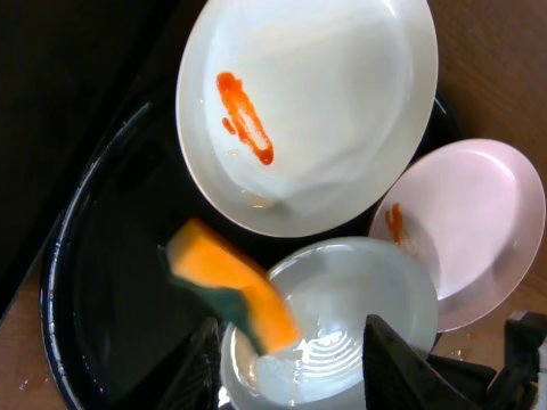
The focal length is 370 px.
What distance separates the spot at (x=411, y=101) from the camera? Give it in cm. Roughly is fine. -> 27 cm.
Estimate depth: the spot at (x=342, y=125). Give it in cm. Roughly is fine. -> 27 cm.
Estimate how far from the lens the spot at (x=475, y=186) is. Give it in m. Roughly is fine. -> 0.35 m.
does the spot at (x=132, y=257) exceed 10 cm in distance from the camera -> Yes.
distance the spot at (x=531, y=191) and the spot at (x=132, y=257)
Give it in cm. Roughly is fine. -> 36 cm.
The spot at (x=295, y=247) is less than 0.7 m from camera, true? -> Yes.
